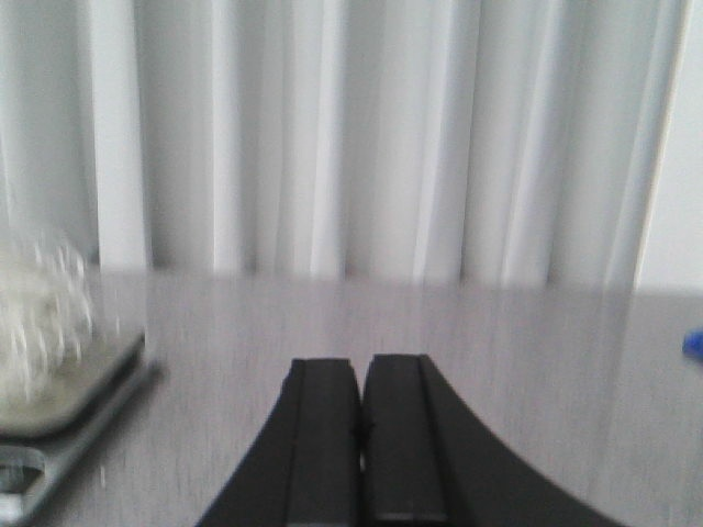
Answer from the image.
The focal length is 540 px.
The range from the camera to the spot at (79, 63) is 27 inches.
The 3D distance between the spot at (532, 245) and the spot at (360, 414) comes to 27 inches.
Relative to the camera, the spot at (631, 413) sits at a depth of 17 inches.
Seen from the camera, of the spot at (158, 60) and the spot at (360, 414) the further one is the spot at (158, 60).
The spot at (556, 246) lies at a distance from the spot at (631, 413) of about 15 inches.
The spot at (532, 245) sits 29 inches from the camera.
